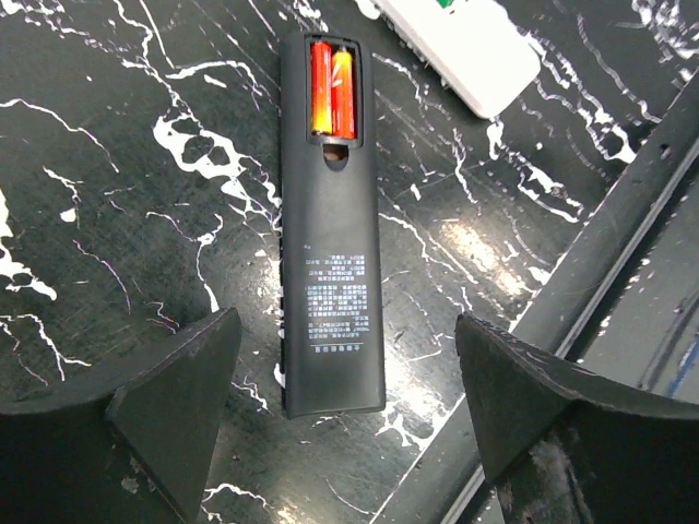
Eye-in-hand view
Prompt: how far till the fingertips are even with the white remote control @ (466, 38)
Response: 15.4 cm forward.

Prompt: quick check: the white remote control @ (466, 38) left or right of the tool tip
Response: I'm going with right.

